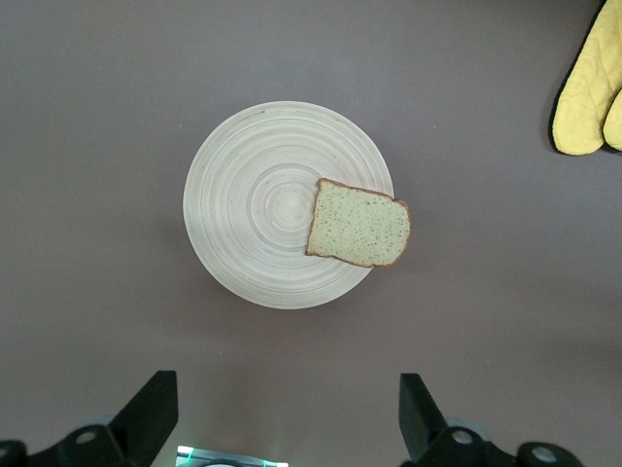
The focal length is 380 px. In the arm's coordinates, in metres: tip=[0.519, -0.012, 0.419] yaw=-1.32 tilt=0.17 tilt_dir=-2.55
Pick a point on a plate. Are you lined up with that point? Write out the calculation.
Plate: pixel (259, 164)
Spot straight below the gripper: (290, 211)
Error right in the image ~ -0.041 m
Error up in the image ~ 0.070 m
Image right, in the arm's axes = (cos(yaw), sin(yaw)) = (cos(-1.32), sin(-1.32)) = (0.248, -0.969)
Image up, in the arm's axes = (-sin(yaw), cos(yaw)) = (0.969, 0.248)
Move = error right * image right + error up * image up = -0.041 * (0.248, -0.969) + 0.070 * (0.969, 0.248) = (0.058, 0.057) m
Goal = tip + move = (0.519, -0.012) + (0.058, 0.057) = (0.577, 0.045) m
Distance to move = sqrt(0.058**2 + 0.057**2) = 0.081 m
Lined up (within 0.02 m)? 0.081 >= 0.02, so no
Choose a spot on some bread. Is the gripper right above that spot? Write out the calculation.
Bread: pixel (360, 226)
Spot straight below the gripper: (290, 211)
Error right in the image ~ 0.099 m
Error up in the image ~ -0.017 m
Image right, in the arm's axes = (cos(yaw), sin(yaw)) = (cos(-1.32), sin(-1.32)) = (0.248, -0.969)
Image up, in the arm's axes = (-sin(yaw), cos(yaw)) = (0.969, 0.248)
Move = error right * image right + error up * image up = 0.099 * (0.248, -0.969) + (-0.017) * (0.969, 0.248) = (0.008, -0.100) m
Goal = tip + move = (0.519, -0.012) + (0.008, -0.100) = (0.527, -0.112) m
Distance to move = sqrt(0.008**2 + (-0.100)**2) = 0.100 m
Lined up (within 0.02 m)? 0.100 >= 0.02, so no
